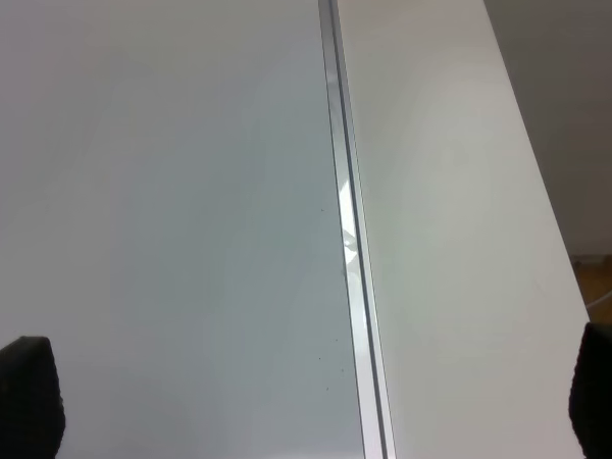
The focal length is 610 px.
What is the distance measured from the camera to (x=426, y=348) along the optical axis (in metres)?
0.394

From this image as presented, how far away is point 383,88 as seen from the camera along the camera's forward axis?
1.777 ft

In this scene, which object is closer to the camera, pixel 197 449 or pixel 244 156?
pixel 197 449

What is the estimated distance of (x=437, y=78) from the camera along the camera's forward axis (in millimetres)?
555

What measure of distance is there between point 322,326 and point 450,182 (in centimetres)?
16.5

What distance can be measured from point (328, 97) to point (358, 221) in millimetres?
131

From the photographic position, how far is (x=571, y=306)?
1.379ft

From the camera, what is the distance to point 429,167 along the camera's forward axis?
1.605 feet

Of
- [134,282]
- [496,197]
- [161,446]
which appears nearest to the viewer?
[161,446]

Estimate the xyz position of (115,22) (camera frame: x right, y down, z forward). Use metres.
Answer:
(-0.174, -0.188, 0.567)

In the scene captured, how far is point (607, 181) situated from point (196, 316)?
94.9 centimetres

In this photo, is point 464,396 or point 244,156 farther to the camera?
point 244,156

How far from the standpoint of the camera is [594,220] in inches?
48.04

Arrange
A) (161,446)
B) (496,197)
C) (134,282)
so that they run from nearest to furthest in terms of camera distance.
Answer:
(161,446), (134,282), (496,197)

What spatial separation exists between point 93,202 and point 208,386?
16.7 cm

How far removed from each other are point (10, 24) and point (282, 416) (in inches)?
16.99

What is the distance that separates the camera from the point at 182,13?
582 millimetres

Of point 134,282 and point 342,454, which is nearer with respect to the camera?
point 342,454

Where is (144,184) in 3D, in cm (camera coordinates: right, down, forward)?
(-12.0, -3.4, 45.9)

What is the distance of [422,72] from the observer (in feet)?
1.831

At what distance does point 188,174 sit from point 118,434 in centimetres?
19.7

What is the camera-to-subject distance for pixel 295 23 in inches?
22.95

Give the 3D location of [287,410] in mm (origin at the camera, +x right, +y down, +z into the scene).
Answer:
(-11, 107, 363)
